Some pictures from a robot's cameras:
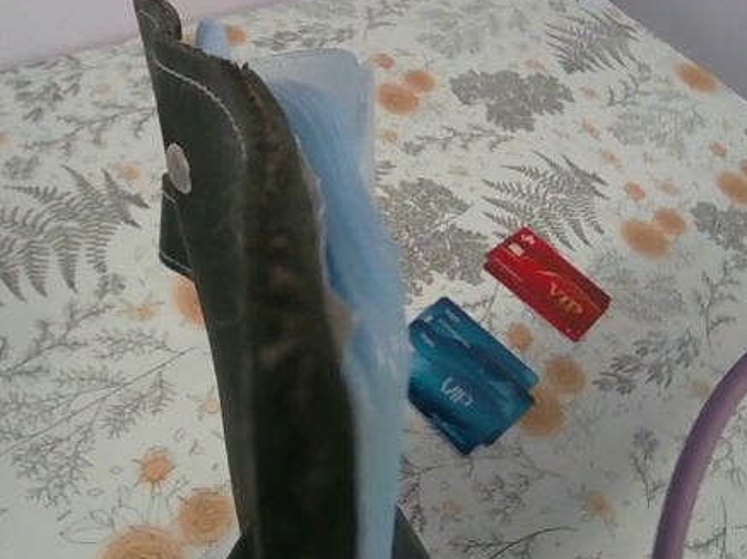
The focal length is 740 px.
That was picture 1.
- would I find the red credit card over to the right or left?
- Right
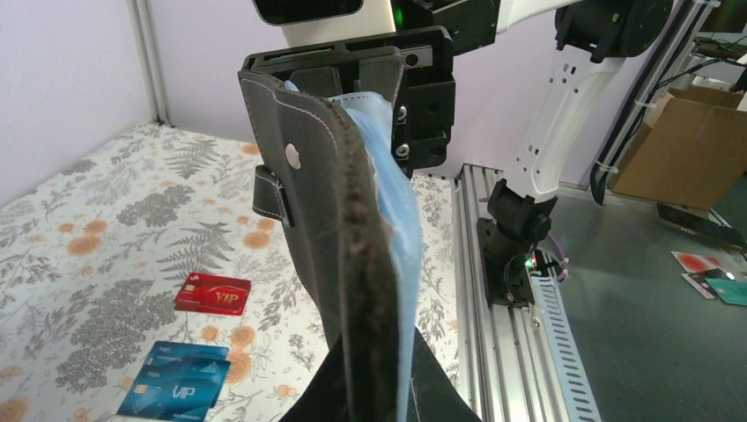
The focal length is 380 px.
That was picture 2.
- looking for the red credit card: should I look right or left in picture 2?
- Left
